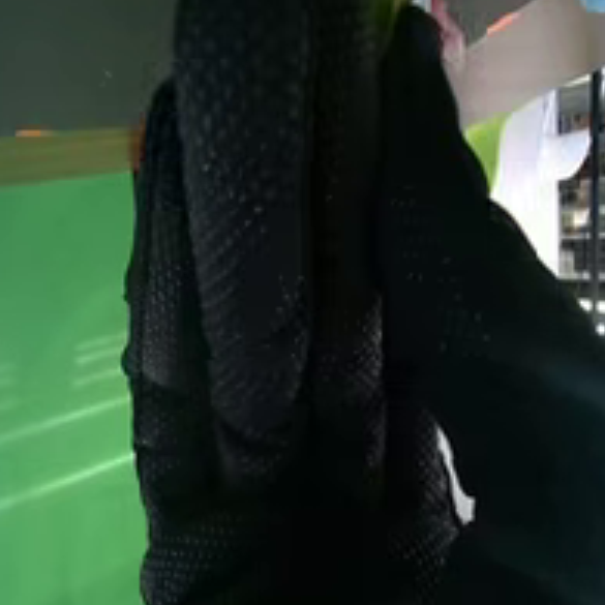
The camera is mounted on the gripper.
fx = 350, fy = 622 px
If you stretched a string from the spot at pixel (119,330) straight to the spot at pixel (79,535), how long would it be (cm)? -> 40.5 centimeters
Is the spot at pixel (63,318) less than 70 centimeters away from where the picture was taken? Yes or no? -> no
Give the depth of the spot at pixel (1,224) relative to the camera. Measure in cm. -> 98.3 centimeters
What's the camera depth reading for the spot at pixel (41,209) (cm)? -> 102.4 centimeters
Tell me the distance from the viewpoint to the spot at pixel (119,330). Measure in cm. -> 114.6 centimeters
